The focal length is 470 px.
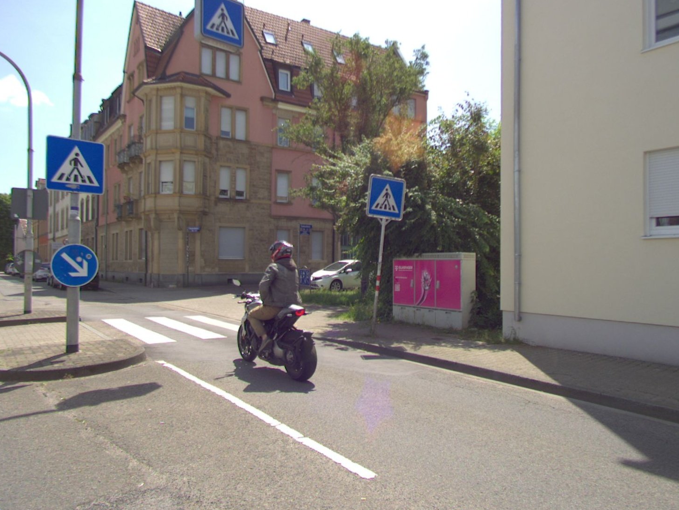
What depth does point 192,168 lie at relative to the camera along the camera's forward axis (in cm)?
2504

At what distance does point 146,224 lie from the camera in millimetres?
26300

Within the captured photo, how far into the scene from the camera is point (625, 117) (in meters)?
7.21

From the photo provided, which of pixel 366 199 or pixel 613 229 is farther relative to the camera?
pixel 366 199

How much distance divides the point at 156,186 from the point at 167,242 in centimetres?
295

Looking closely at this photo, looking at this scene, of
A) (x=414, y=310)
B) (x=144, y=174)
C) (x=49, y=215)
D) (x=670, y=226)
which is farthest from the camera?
(x=49, y=215)

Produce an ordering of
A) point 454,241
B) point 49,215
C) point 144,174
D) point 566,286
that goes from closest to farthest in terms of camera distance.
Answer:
1. point 566,286
2. point 454,241
3. point 144,174
4. point 49,215

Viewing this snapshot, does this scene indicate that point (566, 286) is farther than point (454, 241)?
No

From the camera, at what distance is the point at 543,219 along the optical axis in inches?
324

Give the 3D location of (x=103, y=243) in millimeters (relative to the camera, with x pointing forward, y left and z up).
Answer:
(33931, 17304, 816)

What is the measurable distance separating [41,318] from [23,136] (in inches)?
191

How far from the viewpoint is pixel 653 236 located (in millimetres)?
6942

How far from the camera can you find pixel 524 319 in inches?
335

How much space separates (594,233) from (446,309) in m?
3.37

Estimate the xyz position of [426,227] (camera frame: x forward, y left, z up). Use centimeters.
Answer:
(1038, -194, 59)

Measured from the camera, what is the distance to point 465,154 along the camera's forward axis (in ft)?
36.7

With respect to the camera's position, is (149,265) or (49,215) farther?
(49,215)

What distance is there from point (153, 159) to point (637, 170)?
23258 millimetres

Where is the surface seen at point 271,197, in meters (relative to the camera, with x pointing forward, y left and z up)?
(28.05, 4.13, 3.35)

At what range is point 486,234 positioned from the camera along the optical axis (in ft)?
32.5

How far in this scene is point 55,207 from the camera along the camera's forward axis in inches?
2049

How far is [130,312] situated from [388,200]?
6.33m

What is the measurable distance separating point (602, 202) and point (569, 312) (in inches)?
71.8
